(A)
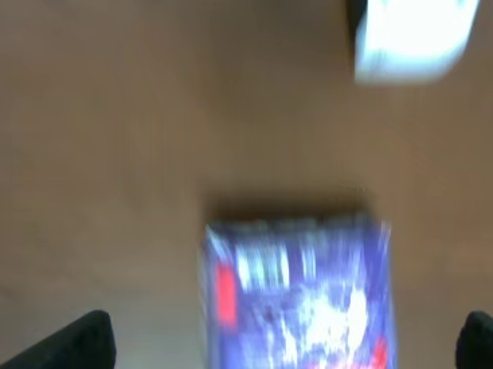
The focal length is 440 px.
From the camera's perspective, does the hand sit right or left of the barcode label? right
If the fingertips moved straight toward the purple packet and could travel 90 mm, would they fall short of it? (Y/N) Y
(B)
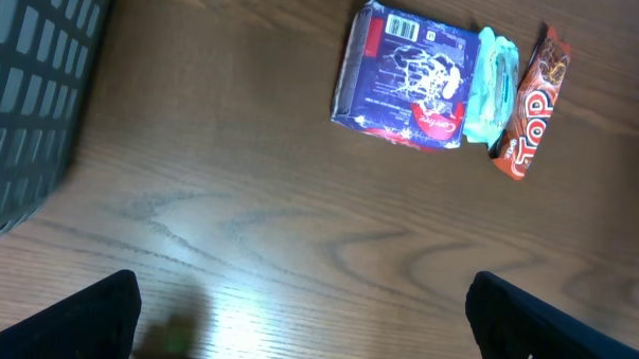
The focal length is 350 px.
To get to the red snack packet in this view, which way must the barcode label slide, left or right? right
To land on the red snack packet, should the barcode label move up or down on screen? down
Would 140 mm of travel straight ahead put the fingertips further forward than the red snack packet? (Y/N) N
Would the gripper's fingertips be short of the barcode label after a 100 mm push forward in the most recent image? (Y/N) Y
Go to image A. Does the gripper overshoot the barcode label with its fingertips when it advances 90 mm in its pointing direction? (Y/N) N
